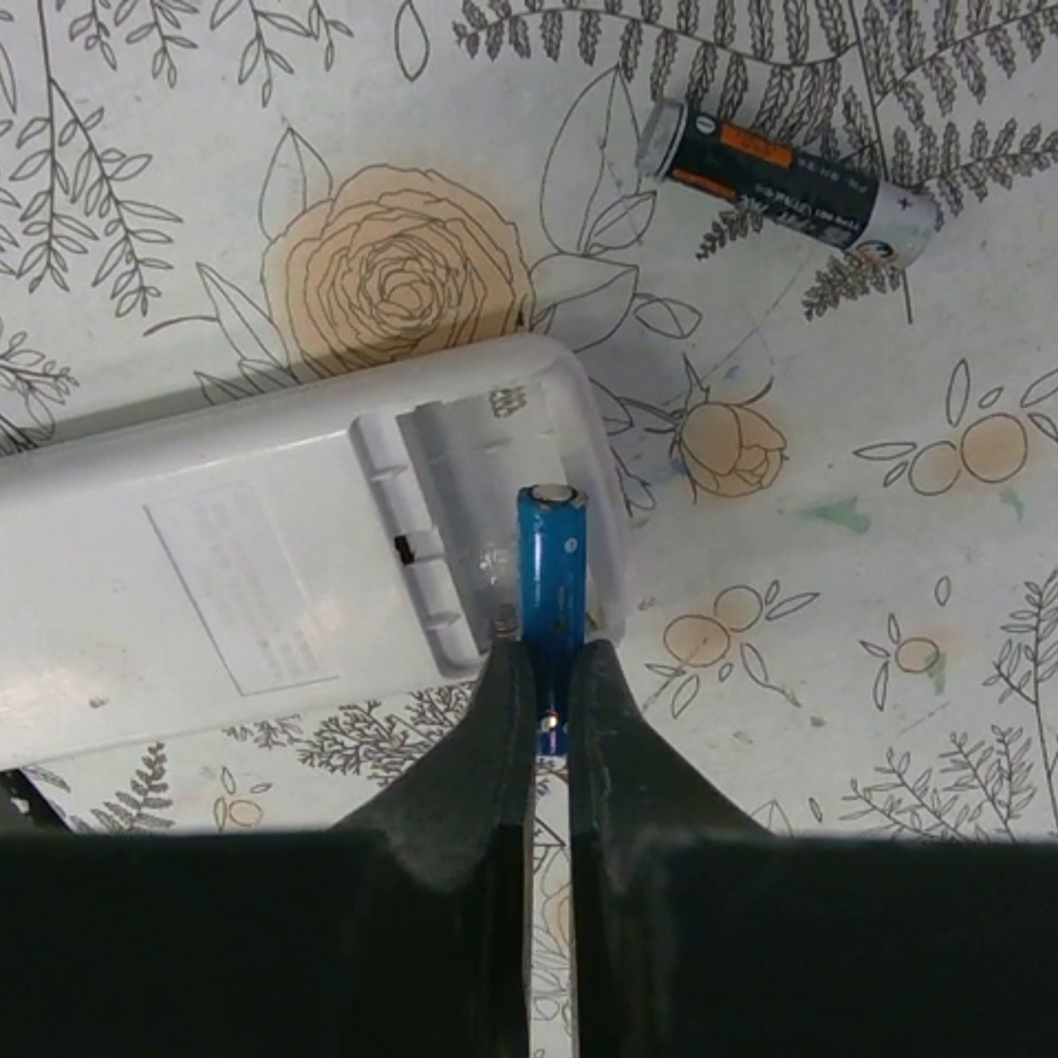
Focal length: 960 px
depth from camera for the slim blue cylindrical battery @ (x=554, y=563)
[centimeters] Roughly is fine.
14 centimeters

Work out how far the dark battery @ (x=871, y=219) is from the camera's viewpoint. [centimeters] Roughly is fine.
13 centimeters

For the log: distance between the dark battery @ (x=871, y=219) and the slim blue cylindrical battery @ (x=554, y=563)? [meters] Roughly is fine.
0.06 meters

